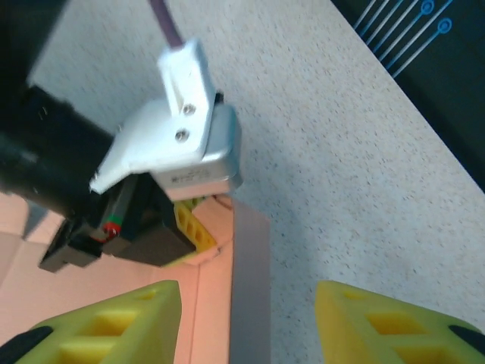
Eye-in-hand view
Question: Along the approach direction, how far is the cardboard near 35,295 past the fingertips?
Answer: Looks like 94 millimeters.

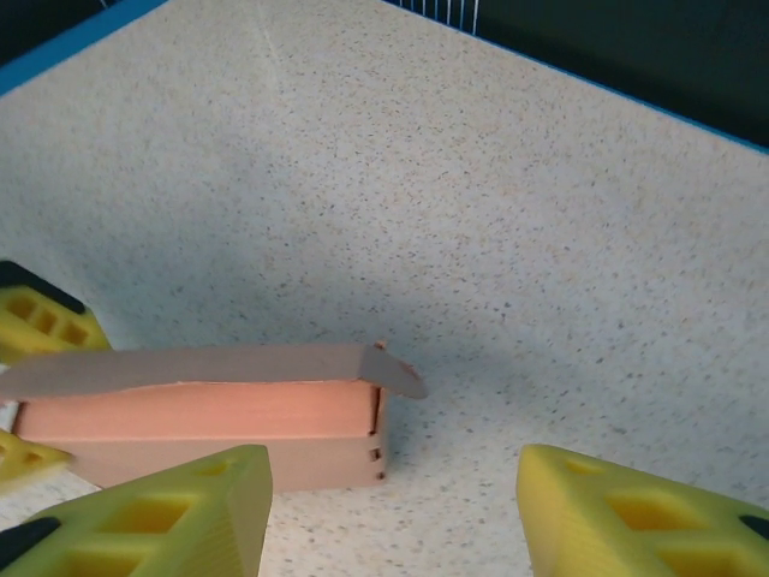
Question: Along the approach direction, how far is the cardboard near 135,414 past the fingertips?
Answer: Looks like 79 millimeters.

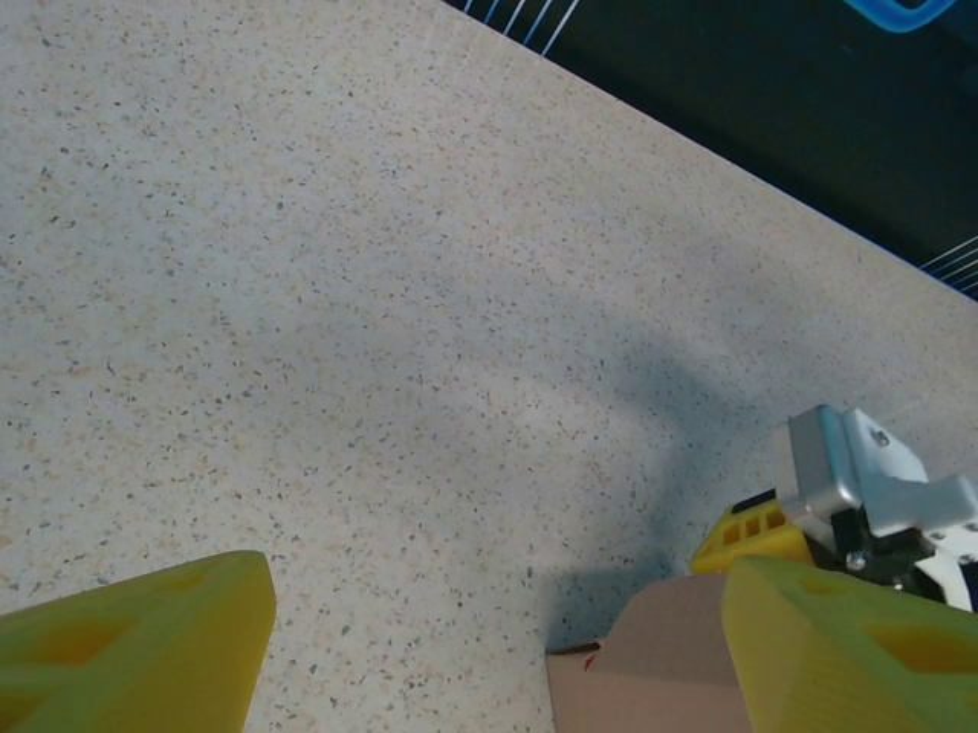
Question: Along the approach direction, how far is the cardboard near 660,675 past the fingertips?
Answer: Looks like 64 millimeters.

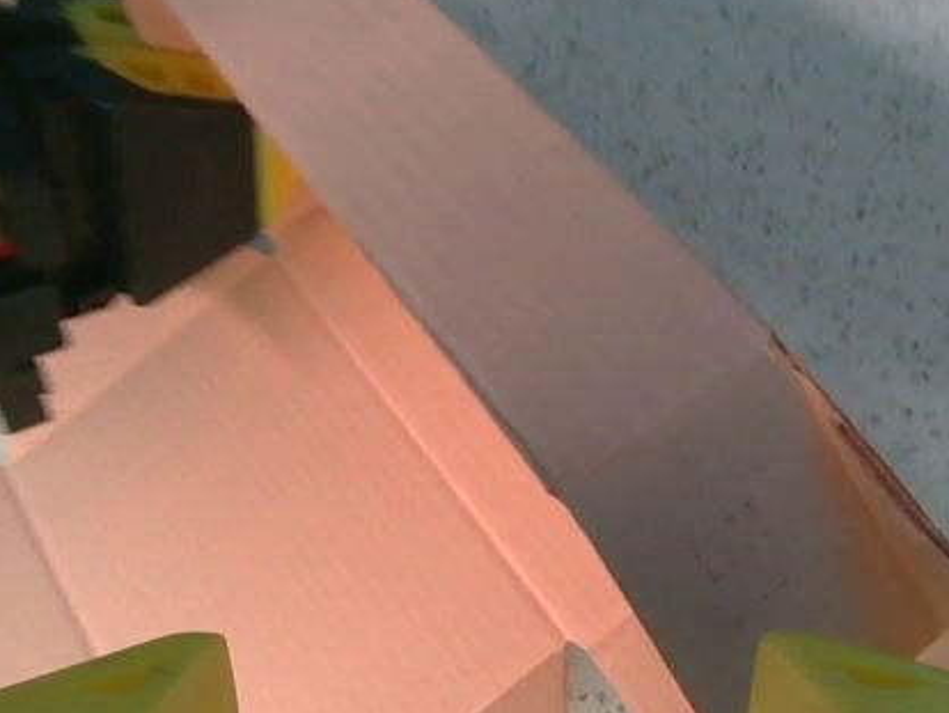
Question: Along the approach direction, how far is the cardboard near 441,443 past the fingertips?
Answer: Looks like 139 millimeters.

